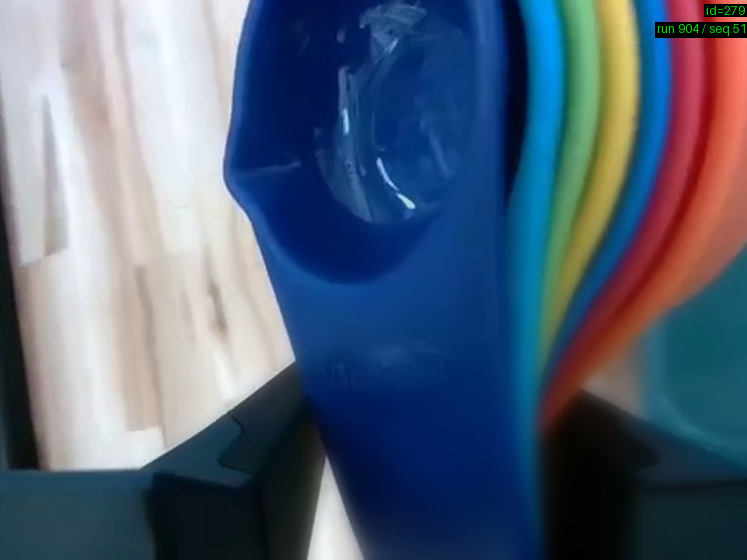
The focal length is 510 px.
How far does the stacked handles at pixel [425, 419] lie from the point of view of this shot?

7.1 cm.

